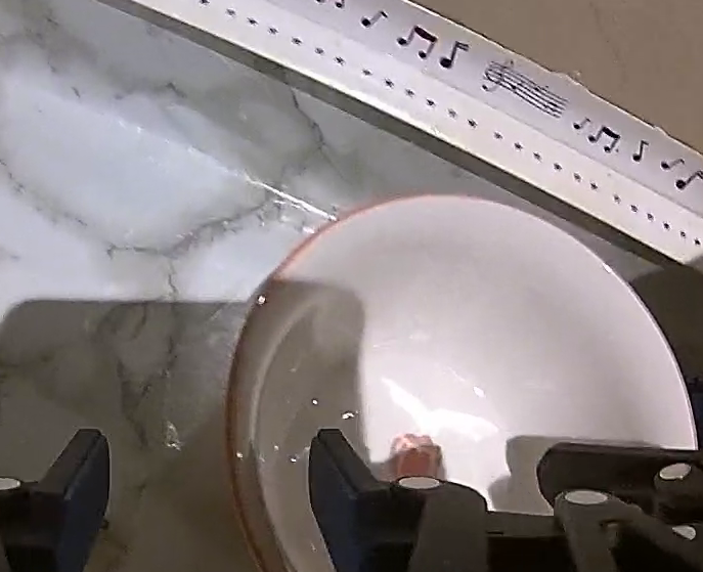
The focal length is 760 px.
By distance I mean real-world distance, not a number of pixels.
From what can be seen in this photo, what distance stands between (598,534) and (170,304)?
0.151m

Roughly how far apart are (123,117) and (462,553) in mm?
190

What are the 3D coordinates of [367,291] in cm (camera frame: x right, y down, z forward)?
(0.4, 0.1, 18.5)

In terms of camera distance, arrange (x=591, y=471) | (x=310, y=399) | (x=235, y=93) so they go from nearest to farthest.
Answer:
1. (x=591, y=471)
2. (x=310, y=399)
3. (x=235, y=93)

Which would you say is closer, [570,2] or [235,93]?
[570,2]

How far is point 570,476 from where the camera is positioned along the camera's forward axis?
6.77 inches

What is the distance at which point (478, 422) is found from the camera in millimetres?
207

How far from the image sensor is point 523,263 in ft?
0.599

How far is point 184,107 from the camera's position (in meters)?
0.228

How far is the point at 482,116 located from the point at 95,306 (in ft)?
0.389

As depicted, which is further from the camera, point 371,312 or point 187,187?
point 187,187

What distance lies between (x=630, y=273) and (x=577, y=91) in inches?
2.26

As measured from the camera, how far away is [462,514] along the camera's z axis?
0.098 meters

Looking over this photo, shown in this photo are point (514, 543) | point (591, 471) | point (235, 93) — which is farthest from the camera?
point (235, 93)

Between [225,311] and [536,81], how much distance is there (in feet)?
0.355

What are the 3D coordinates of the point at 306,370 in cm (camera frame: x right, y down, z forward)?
(-1.1, 2.0, 18.6)

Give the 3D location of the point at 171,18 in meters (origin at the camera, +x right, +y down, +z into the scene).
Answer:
(-0.046, -0.071, 0.192)

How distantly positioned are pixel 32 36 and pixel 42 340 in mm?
98

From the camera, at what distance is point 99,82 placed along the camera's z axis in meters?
0.228

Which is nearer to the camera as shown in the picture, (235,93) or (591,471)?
(591,471)

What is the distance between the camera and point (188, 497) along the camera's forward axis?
19.3 cm

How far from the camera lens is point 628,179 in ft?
0.688

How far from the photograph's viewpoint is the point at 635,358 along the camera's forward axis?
17.8cm
